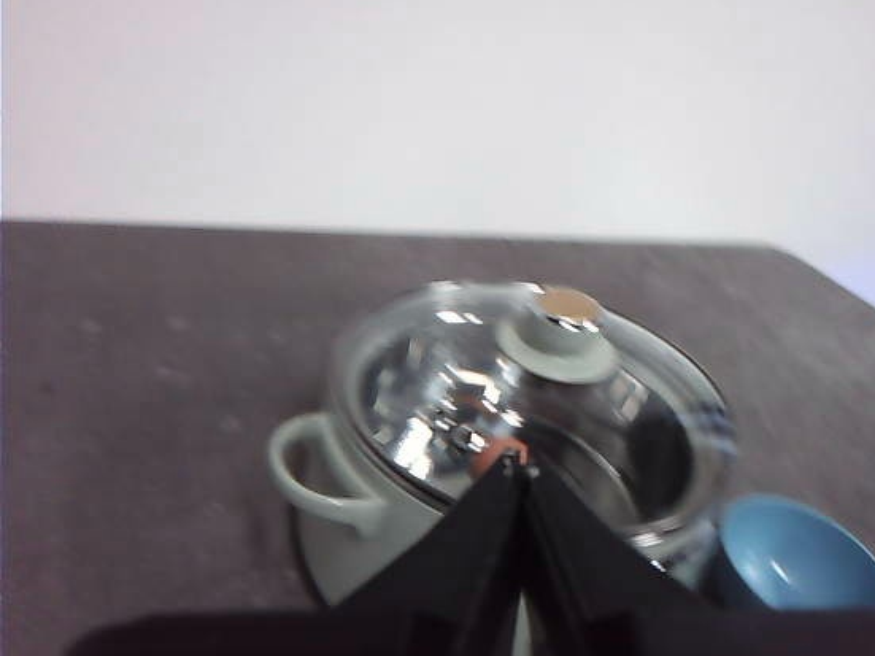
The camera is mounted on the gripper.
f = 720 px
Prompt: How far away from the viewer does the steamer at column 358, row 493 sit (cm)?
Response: 35.0 centimetres

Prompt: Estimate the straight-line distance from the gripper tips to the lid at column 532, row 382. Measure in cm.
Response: 26.3 centimetres

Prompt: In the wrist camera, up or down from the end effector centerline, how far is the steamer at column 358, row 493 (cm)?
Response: down by 12.6 centimetres

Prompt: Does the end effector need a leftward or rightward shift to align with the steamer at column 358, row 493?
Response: left

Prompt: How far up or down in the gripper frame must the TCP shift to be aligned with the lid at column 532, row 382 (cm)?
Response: down by 9.5 centimetres

